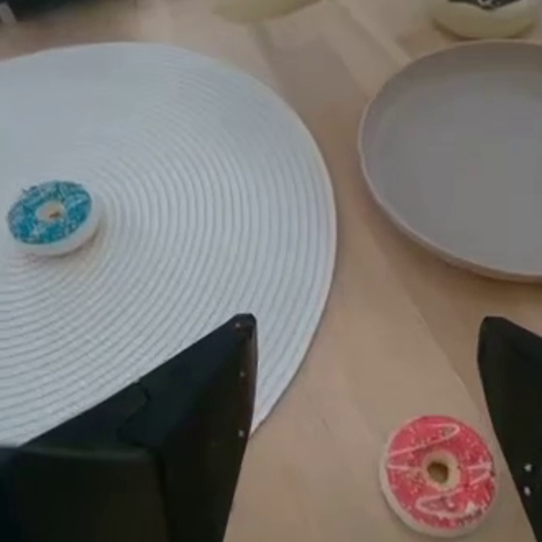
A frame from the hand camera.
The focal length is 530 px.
In the gripper's forward direction, the gap from the tips to the small red-pink donut at x=440, y=472 measures 8.6cm.
To line up with the small red-pink donut at x=440, y=472, the gripper must shift right.
In the camera picture, the vertical way to aim at the small red-pink donut at x=440, y=472 is down.
